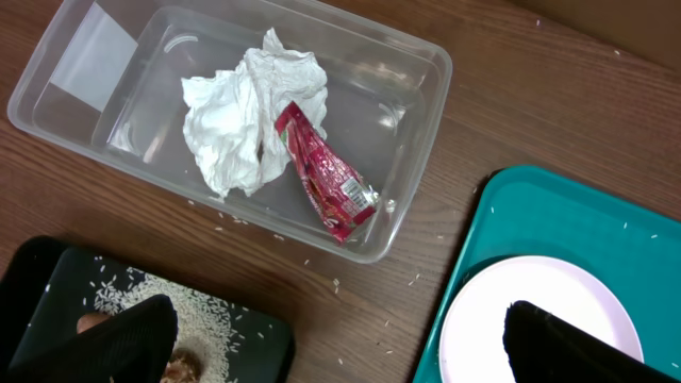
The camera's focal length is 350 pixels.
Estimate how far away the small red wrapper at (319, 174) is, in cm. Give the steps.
True span ≈ 12.9 cm
Opposite edges: (275, 124), (361, 222)
Span in the image = √((361 - 275)² + (222 - 124)²) = 130 px
Distance = focal length × true span / span in the image = 350 × 12.9 / 130 = 34.7 cm
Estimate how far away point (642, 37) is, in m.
0.37
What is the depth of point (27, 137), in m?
0.38
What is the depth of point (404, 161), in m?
0.37
